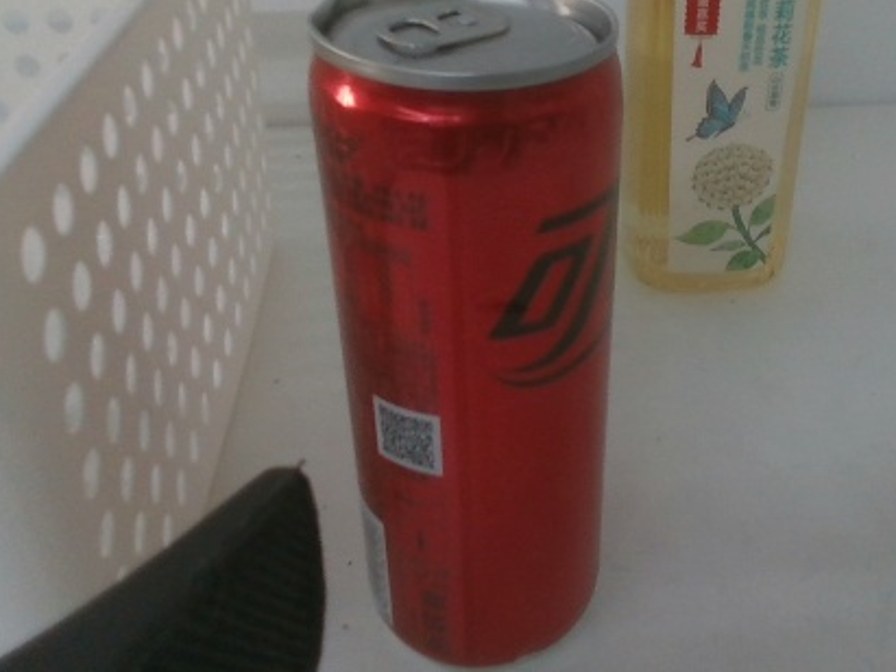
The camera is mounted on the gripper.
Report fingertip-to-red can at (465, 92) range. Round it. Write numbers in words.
Seven centimetres
